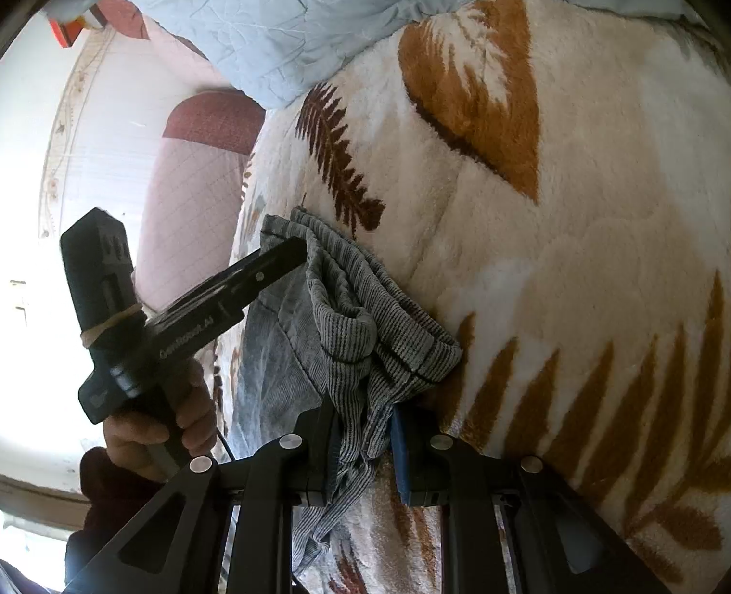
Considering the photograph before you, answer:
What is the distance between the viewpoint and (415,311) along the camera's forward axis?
105mm

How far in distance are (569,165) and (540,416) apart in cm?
7.2

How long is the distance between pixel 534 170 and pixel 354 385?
0.10m

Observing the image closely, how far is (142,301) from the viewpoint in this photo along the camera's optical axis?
0.48 m

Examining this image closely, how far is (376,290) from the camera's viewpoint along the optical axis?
0.385 feet

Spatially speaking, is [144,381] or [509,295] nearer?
[509,295]

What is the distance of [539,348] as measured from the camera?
2.75 inches

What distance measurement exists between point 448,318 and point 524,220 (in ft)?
0.14

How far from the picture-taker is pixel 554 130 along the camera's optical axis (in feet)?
0.22

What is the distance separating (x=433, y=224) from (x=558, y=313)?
0.191ft

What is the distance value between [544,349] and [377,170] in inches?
4.59

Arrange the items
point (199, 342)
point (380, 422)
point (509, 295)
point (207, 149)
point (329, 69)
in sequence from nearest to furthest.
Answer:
point (509, 295), point (380, 422), point (199, 342), point (329, 69), point (207, 149)

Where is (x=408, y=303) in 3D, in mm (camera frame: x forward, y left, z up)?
(108, -16, -2)

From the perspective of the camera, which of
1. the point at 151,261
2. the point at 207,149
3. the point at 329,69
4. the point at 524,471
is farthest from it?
the point at 151,261

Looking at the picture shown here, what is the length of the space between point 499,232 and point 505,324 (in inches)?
1.13

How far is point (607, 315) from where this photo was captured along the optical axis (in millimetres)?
55

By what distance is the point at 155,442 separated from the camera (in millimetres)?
127

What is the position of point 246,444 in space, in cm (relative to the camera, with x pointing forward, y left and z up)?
(23.5, 11.1, -13.6)

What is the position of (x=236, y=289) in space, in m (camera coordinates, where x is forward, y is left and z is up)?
(0.132, 0.062, 0.004)

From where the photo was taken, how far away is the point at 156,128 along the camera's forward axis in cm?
51.2

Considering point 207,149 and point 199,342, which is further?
point 207,149

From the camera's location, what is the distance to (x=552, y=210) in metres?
0.07
